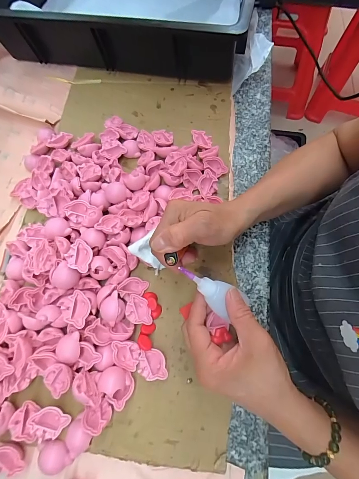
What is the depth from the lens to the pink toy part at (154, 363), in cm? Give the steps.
Edges: (152, 348), (152, 381)
True size parallel to the image plane ≈ 3.6 cm
Size in the image = 381 − 348 = 33 px
Focal length ≈ 260 px
Distance = focal length × true size / size in the image = 260 × 3.6 / 33 = 28.4 cm
